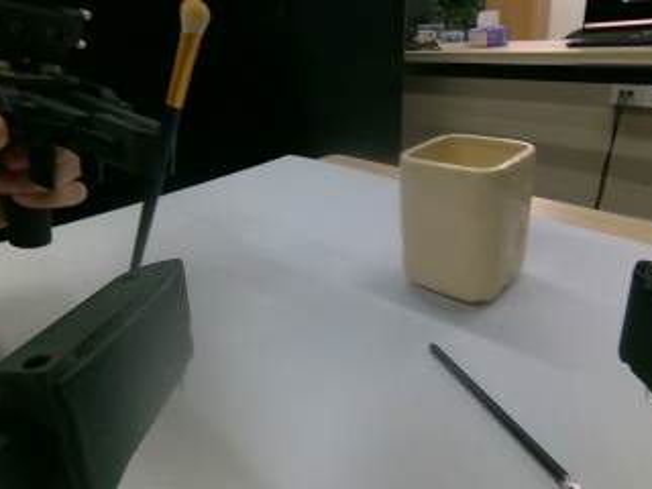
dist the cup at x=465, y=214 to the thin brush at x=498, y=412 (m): 0.127
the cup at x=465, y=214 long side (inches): 5.4
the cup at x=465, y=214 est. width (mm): 95
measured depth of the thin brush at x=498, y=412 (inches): 9.6
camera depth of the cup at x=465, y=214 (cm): 30.1
